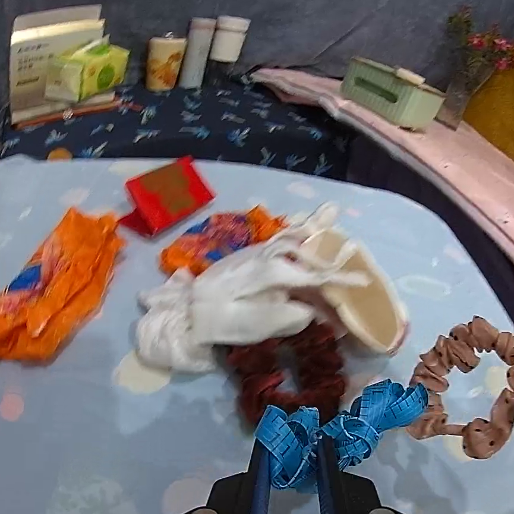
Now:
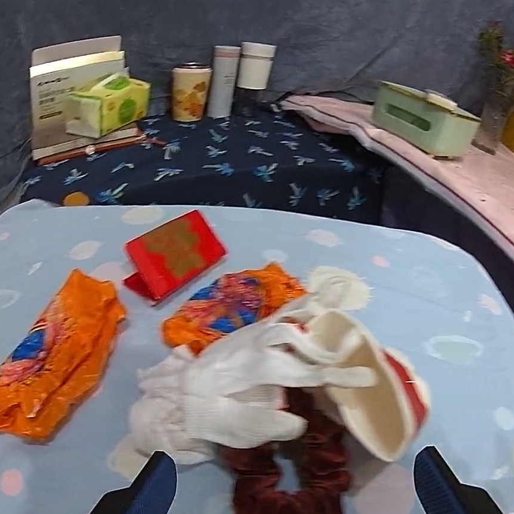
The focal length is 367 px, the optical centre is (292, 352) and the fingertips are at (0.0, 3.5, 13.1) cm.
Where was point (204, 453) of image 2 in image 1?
[209, 361]
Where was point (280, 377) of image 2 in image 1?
[285, 279]
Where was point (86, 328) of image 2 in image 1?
[86, 257]
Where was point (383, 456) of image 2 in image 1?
[380, 348]
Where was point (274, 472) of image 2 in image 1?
[278, 373]
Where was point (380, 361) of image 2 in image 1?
[372, 268]
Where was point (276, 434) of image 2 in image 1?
[285, 325]
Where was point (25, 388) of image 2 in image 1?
[30, 309]
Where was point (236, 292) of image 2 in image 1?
[227, 228]
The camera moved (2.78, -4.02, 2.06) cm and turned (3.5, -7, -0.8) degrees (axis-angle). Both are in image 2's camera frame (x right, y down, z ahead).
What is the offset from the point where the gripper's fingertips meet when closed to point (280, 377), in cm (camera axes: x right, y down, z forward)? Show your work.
Match in image 1: (285, 279)
Lens distortion: small
Corrected for the turn = (285, 279) rotated by (-3.5, 7, 0.8) degrees = (331, 302)
Disparity in y = 302 - 377 = -75 px
Pixels from centre = 302 - 352 = -50 px
Depth = (focal length * move down - pixels from centre * move ahead) / disparity = (367 * (-4.02) - (-50) * 2.06) / (-75) = (-1475.34 - (-103)) / (-75) = -1372.34 / (-75) = 18.3 cm
Right of the camera = (x - centre x) * depth / focal length = (280 - 292) * 18.3 / 367 = -0.6 cm
Down from the camera = (y - centre y) * depth / focal length = (377 - 352) * 18.3 / 367 = 1.2 cm
Offset = (right, down, depth) - fingertips = (-0.6, 1.2, 18.3) - (0.0, 3.5, 13.1) = (-0.6, -2.3, 5.2) cm
If I closed now, would that point be between the fingertips? no
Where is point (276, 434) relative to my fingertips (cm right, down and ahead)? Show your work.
Match in image 1: (285, 325)
Lens distortion: small
Corrected for the turn = (285, 325) rotated by (-3.5, 7, 0.8) degrees = (330, 348)
Disparity in y = 348 - 434 = -86 px
Pixels from centre = 348 - 352 = -4 px
Depth = (focal length * move down - pixels from centre * move ahead) / disparity = (367 * (-4.02) - (-4) * 2.06) / (-86) = (-1475.34 - (-8.24)) / (-86) = -1467.1 / (-86) = 17.1 cm
Right of the camera = (x - centre x) * depth / focal length = (276 - 292) * 17.1 / 367 = -0.7 cm
Down from the camera = (y - centre y) * depth / focal length = (434 - 352) * 17.1 / 367 = 3.8 cm
Offset = (right, down, depth) - fingertips = (-0.7, 3.8, 17.1) - (0.0, 3.5, 13.1) = (-0.7, 0.3, 4.0) cm
If I closed now, would that point be between the fingertips? no
